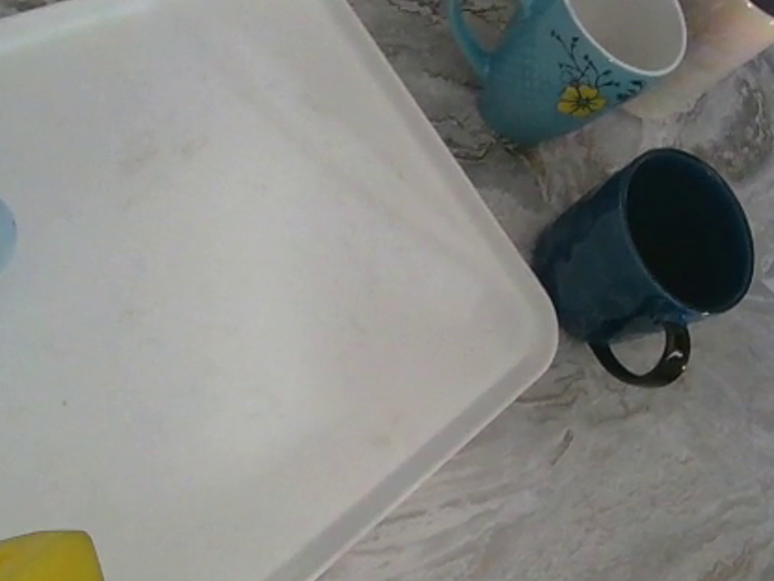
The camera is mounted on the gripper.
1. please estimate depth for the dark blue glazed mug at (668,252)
42.0 centimeters.
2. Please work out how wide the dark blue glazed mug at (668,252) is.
11.4 centimeters.
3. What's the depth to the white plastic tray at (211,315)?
32.5 centimeters.
